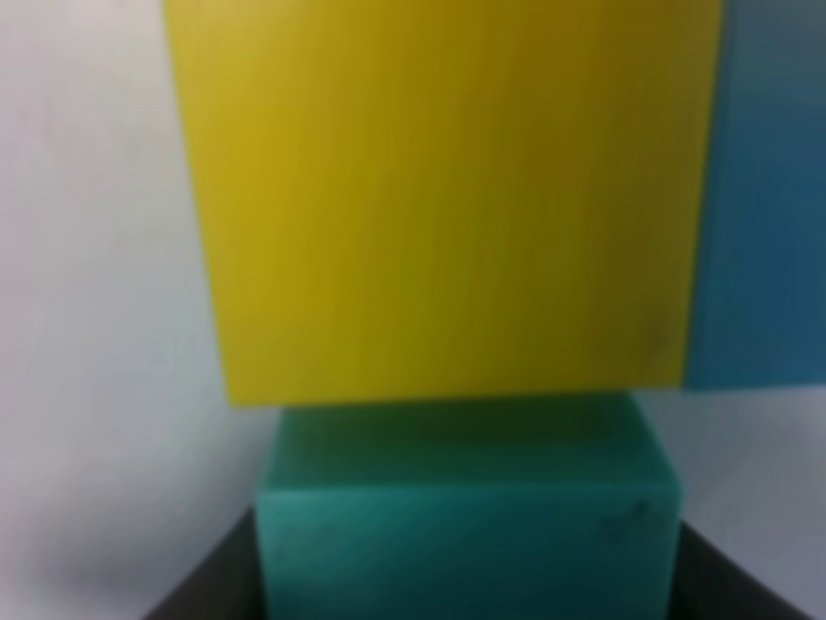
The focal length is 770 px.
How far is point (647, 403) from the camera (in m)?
0.120
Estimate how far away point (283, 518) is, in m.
0.082
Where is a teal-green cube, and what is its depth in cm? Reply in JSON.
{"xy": [466, 517], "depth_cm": 8.1}
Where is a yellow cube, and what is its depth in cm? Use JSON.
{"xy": [439, 195], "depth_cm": 6.9}
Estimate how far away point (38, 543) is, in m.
0.122
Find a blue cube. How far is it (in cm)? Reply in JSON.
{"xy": [768, 218], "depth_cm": 7.3}
